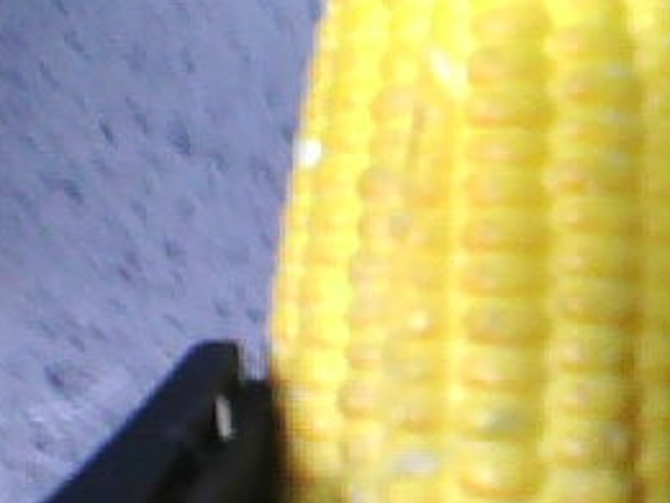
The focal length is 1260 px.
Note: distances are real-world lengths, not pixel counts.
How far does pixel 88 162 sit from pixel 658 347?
13.1 cm

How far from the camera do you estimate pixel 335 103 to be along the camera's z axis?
11.4cm

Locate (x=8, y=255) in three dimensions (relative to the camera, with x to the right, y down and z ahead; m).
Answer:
(-0.051, 0.000, 0.208)

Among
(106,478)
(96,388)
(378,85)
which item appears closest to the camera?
(106,478)

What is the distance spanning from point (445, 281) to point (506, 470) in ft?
0.048

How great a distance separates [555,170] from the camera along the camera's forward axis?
9.8cm

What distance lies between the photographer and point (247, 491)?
0.309 feet

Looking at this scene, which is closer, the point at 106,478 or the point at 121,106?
the point at 106,478

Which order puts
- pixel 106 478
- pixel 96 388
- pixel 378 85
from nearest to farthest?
pixel 106 478
pixel 378 85
pixel 96 388

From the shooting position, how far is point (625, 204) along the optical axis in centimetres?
9.8

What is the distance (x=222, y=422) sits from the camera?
10.0 centimetres

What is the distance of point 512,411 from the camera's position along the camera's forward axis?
9.2 cm

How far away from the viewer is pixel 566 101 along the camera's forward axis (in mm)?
99

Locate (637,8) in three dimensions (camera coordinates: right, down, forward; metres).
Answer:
(0.026, -0.020, 0.104)

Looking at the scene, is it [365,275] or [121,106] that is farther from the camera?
[121,106]

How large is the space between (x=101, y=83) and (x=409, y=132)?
118 mm

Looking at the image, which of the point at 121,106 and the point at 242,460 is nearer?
the point at 242,460

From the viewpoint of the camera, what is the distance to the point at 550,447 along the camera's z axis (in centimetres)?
9.1

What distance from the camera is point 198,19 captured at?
210 mm

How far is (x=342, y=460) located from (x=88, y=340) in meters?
0.114

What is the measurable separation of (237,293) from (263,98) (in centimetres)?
3.2

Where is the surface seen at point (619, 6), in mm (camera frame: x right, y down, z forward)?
(24, -20, 103)
